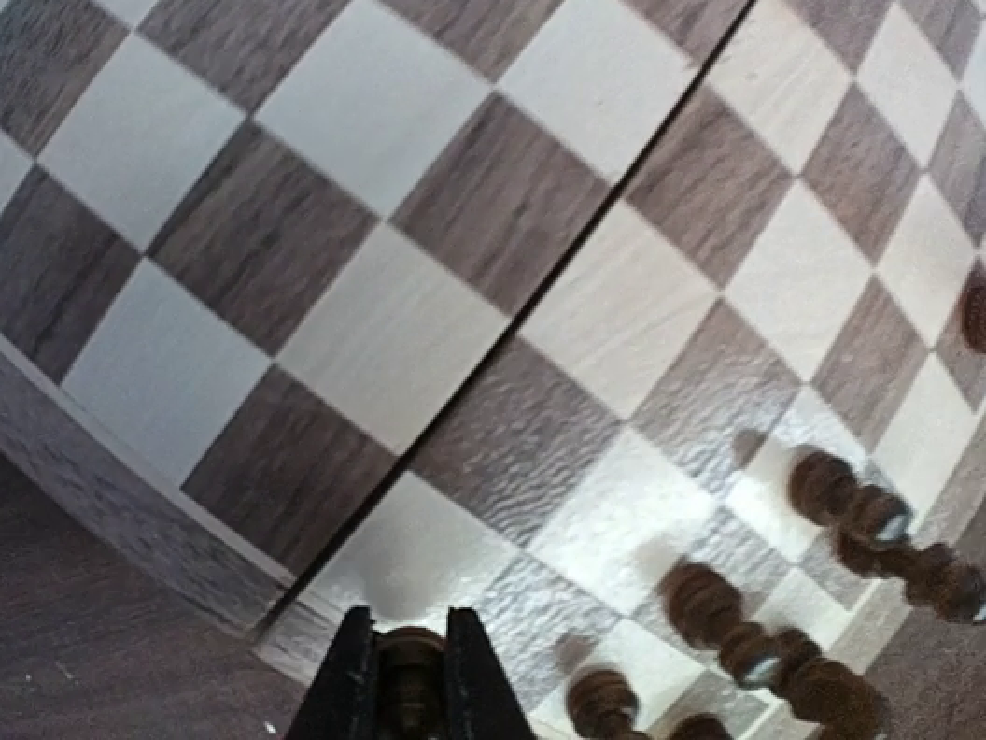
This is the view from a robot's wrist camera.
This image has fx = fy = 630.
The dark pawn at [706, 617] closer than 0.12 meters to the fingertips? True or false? True.
